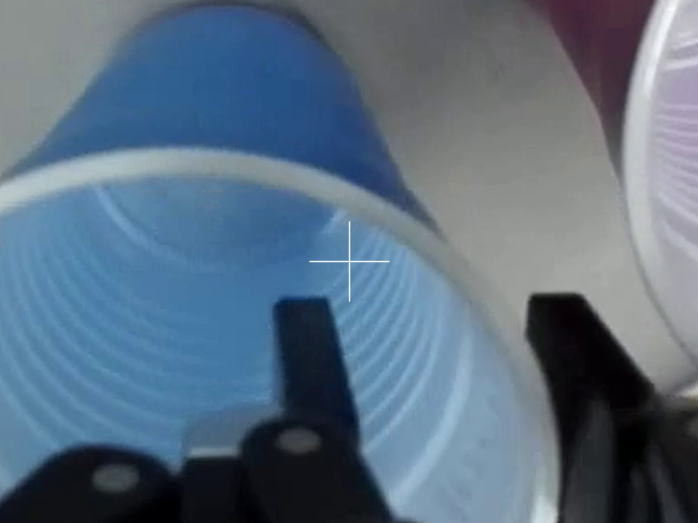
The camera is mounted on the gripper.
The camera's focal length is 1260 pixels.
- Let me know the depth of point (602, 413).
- That's 142 millimetres.
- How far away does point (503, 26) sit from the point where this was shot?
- I'd estimate 259 millimetres.
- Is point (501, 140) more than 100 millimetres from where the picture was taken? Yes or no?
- Yes.
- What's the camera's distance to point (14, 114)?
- It's about 257 millimetres away.
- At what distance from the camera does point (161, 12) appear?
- About 251 millimetres.
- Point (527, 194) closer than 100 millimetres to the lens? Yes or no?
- No.
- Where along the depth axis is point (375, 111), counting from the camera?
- It's 264 millimetres away.
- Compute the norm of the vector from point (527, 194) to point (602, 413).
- I'd say 137 millimetres.
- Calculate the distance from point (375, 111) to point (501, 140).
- That's roughly 27 millimetres.
